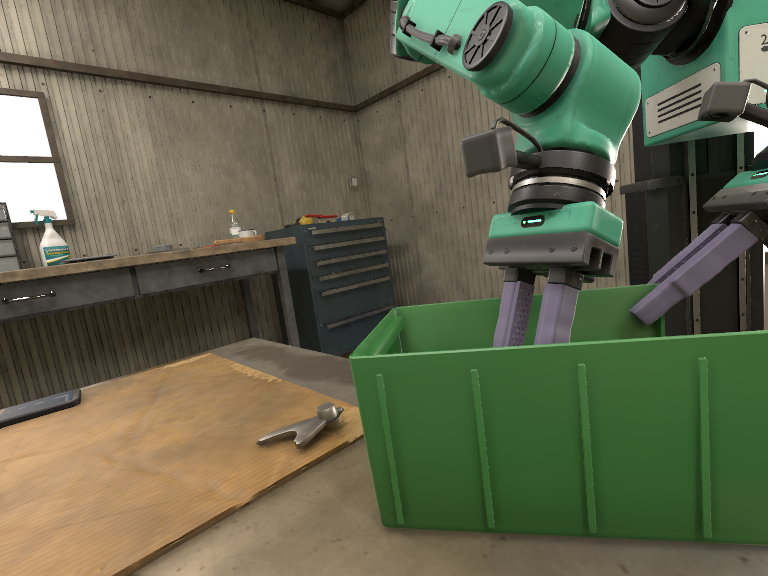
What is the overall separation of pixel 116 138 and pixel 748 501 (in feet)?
8.685

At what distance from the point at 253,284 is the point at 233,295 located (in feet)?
0.499

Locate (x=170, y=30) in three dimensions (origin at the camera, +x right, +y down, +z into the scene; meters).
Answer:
(-1.231, -1.484, 2.259)

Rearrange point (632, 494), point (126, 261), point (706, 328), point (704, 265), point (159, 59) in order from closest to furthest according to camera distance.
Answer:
1. point (632, 494)
2. point (704, 265)
3. point (706, 328)
4. point (126, 261)
5. point (159, 59)

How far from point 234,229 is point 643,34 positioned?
2240mm

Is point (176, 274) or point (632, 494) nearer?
point (632, 494)

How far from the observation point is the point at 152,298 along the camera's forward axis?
2.211 metres

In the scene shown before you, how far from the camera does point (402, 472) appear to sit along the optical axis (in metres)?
0.256

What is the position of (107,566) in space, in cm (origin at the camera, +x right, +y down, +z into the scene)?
(-18.5, 18.6, 26.2)

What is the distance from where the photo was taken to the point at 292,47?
2.796m

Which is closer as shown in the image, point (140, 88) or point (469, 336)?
point (469, 336)

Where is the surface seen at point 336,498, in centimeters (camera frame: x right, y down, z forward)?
(-3.7, 16.6, 30.8)

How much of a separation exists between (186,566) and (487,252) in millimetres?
302

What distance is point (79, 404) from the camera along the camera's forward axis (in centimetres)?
60.0

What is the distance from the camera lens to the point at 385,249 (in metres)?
2.778

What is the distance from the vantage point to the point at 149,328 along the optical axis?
2.202 m

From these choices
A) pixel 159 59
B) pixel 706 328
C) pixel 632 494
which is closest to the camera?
pixel 632 494

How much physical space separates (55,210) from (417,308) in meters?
2.270

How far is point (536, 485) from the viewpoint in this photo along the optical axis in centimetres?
23.8

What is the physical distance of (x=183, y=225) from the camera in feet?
7.585

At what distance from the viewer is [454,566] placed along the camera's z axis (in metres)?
0.232

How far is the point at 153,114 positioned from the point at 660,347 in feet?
8.724

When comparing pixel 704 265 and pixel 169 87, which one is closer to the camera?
pixel 704 265
